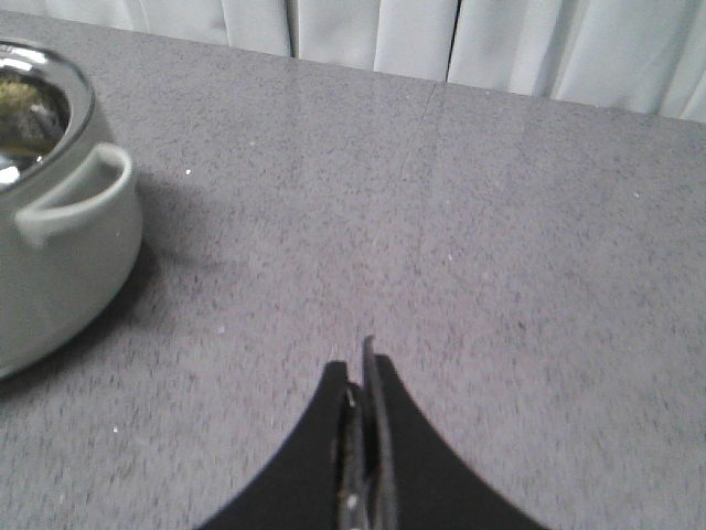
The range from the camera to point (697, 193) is 523mm.
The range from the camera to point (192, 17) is 704mm.
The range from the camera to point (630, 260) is 451mm.
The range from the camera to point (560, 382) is 362mm.
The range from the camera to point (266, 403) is 343mm.
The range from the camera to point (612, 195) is 515mm.
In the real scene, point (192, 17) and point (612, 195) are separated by 547mm, point to point.
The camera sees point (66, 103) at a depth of 356mm.
